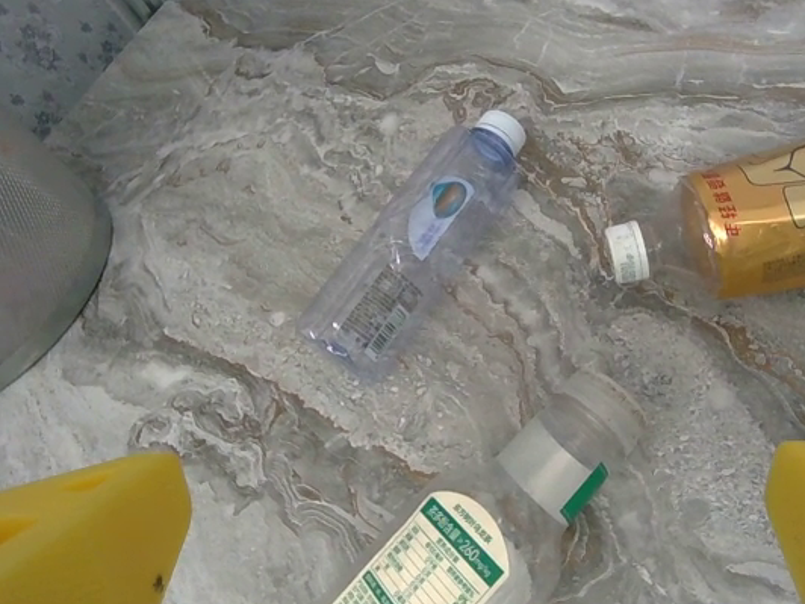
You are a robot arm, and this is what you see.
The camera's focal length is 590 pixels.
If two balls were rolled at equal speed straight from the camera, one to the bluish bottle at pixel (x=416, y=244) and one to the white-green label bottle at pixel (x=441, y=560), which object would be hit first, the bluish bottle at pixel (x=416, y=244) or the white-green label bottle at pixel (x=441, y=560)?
the white-green label bottle
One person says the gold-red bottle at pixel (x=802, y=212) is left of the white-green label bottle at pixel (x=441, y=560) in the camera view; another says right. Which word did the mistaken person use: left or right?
left
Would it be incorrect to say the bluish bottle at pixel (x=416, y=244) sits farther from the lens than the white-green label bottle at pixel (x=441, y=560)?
no
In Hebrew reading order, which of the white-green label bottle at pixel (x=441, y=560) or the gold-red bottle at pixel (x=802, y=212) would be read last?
the white-green label bottle
